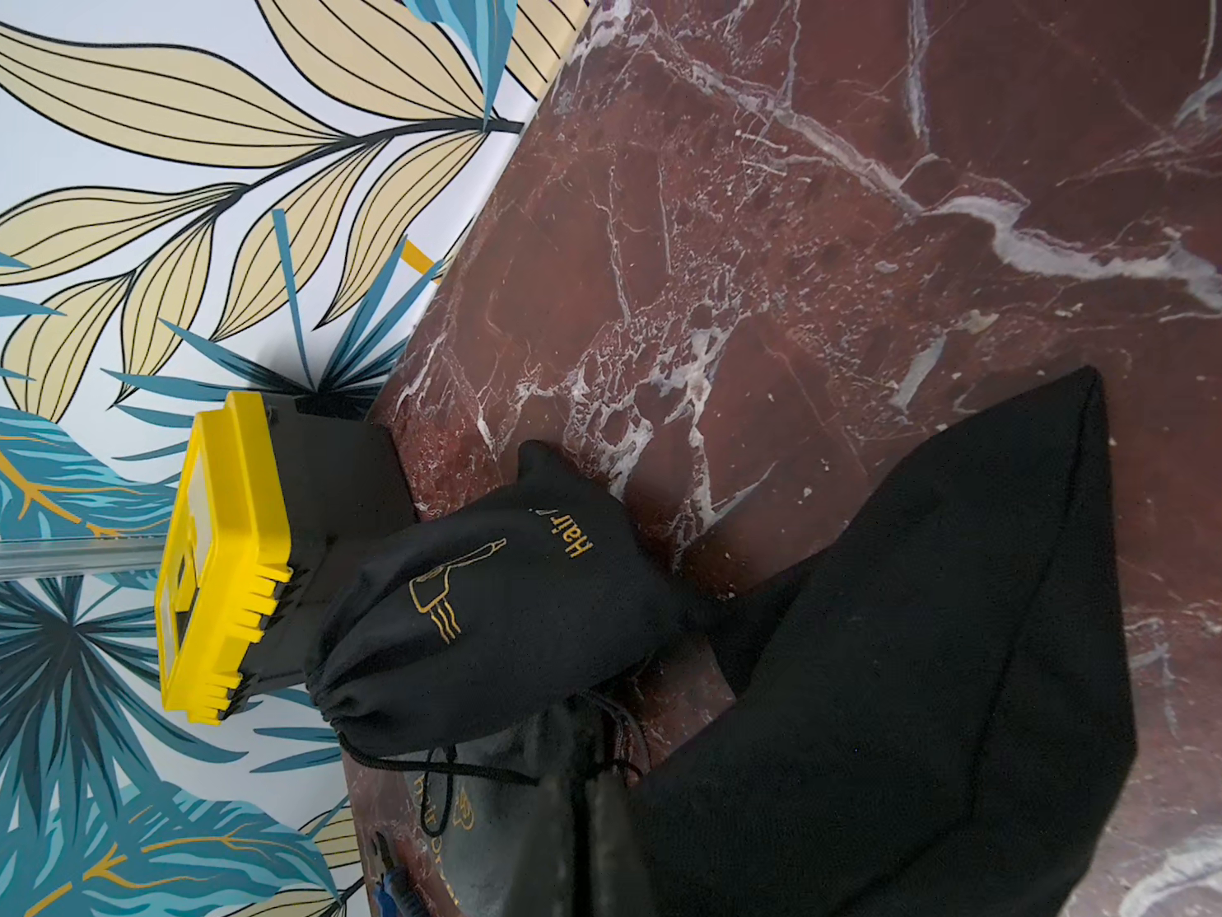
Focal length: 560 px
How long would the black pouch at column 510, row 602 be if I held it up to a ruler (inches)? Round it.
8 inches.
